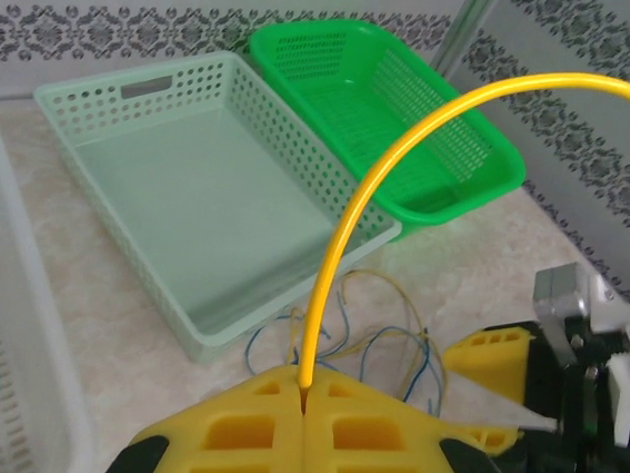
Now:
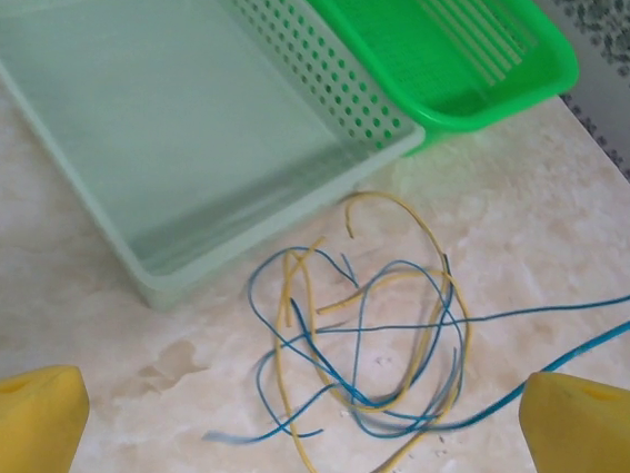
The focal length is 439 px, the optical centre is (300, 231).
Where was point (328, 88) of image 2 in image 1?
[328, 191]
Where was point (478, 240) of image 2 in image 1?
[453, 309]
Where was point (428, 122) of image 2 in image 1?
[403, 219]
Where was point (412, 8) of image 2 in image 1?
[395, 121]
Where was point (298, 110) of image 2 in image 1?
[304, 207]
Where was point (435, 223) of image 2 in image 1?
[416, 295]
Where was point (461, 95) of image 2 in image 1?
[437, 190]
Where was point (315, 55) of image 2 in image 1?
[317, 166]
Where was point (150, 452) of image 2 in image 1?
hidden
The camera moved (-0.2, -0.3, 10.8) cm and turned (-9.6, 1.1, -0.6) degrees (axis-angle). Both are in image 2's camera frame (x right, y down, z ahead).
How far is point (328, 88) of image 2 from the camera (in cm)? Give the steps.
Same point in image 1: (328, 191)
Lens distortion: small
With the camera's turn undone = (328, 191) rotated by (9.6, -1.1, 0.6) degrees = (321, 115)
Disparity in y = 115 - 88 = 27 px
Pixels from centre = 115 - 231 = -116 px
Depth = (focal length · move down - pixels from centre · move ahead) / disparity = (439 · (-0.3) - (-116) · 10.8) / 27 = (-131.7 - (-1252.8)) / 27 = 1121.1 / 27 = 41.5 cm
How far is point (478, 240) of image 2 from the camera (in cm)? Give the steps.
Same point in image 1: (453, 309)
Lens distortion: small
With the camera's turn undone = (453, 309) rotated by (9.6, -1.1, 0.6) degrees = (441, 236)
Disparity in x = 441 - 478 = -37 px
Pixels from centre = 441 - 300 = 141 px
Depth = (focal length · move right - pixels from centre · move ahead) / disparity = (439 · (-0.2) - 141 · 10.8) / (-37) = (-87.8 - 1522.8) / (-37) = -1610.6 / (-37) = 43.5 cm
